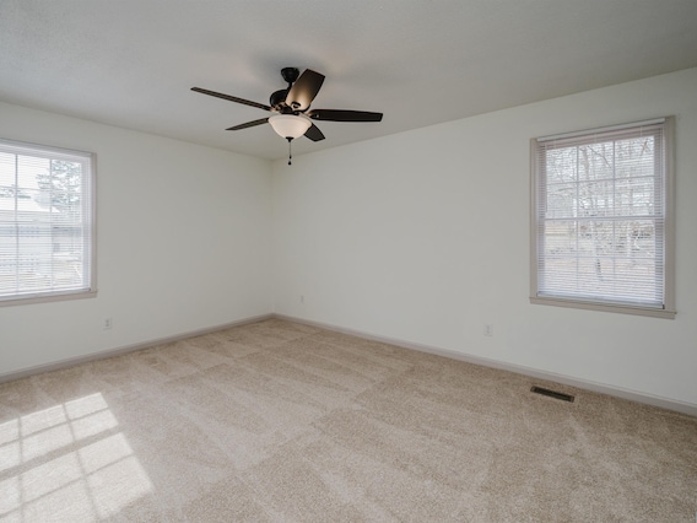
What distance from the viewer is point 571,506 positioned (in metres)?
1.86

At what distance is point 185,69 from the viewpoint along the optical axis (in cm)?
265

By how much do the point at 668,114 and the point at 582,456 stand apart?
2767mm

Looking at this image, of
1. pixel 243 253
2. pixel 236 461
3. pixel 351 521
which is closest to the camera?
pixel 351 521

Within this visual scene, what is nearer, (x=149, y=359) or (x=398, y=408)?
(x=398, y=408)

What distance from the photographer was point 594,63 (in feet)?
8.88

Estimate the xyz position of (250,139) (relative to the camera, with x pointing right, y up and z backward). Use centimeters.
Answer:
(-131, 162, -452)

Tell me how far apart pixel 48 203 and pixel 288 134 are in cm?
292

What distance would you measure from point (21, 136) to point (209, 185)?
6.80 feet

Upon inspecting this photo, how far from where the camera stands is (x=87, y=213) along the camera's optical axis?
3.82 meters

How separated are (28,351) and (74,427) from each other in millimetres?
1558

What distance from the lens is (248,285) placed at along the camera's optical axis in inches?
222

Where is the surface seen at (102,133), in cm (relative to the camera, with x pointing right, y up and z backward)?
(-286, 149, -388)

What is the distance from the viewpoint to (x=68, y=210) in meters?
3.69

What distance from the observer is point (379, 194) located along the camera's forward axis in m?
4.65

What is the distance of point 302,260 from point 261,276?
0.81 metres

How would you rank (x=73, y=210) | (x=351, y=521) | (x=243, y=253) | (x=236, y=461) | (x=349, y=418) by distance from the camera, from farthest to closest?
(x=243, y=253) > (x=73, y=210) > (x=349, y=418) > (x=236, y=461) > (x=351, y=521)

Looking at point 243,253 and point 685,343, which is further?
point 243,253

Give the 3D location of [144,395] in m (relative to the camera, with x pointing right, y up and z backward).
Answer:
(-1.84, -1.21, -3.02)

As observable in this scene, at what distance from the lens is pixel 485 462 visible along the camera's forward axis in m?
2.21

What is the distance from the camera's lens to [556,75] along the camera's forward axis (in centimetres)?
290

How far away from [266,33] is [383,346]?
141 inches
